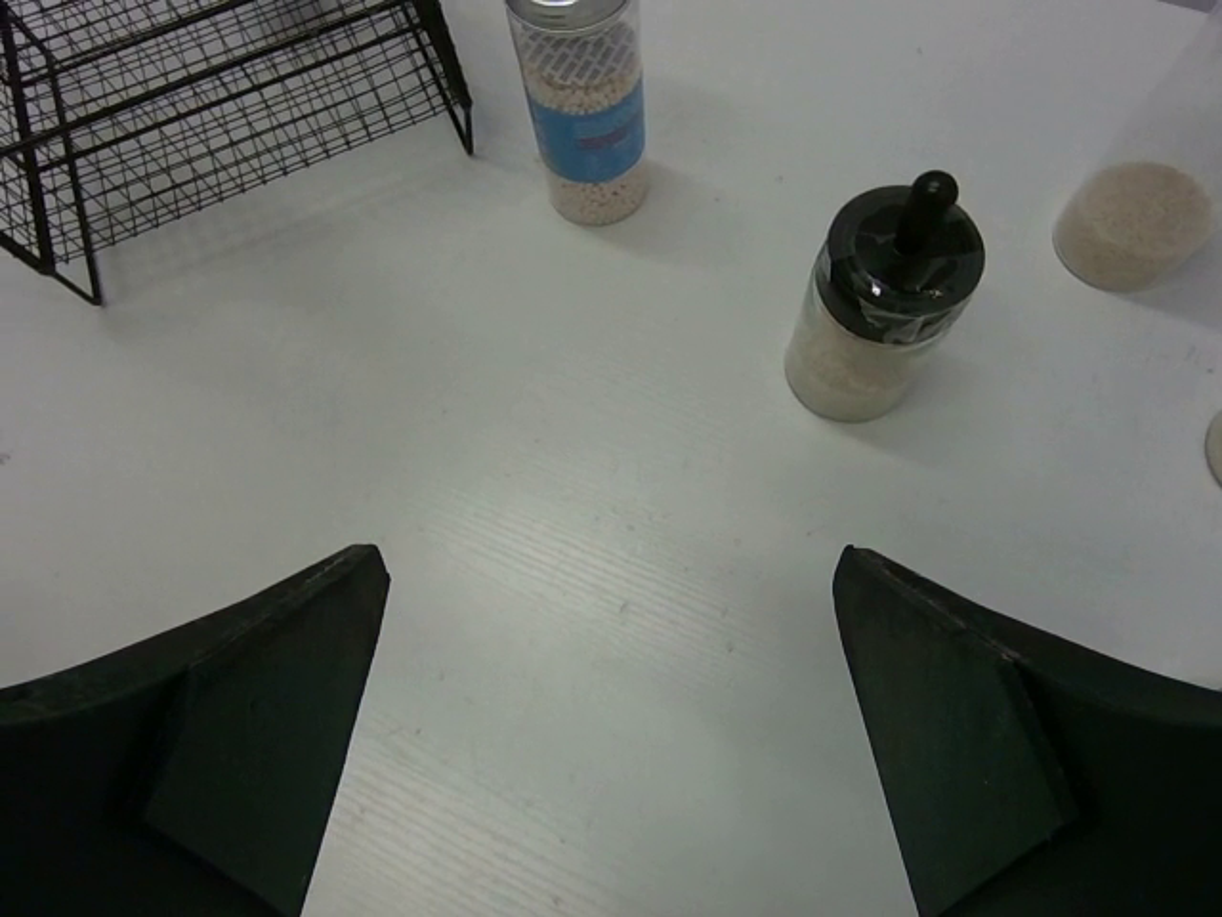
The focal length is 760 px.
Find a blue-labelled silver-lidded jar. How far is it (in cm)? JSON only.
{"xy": [579, 46], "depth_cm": 32.1}
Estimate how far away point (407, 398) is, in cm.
41.1
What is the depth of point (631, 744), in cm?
34.3
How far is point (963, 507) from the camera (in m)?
0.366
